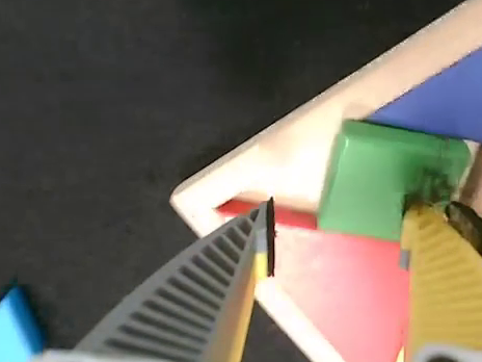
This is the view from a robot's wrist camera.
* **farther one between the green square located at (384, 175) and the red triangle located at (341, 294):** red triangle
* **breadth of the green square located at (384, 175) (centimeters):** 3
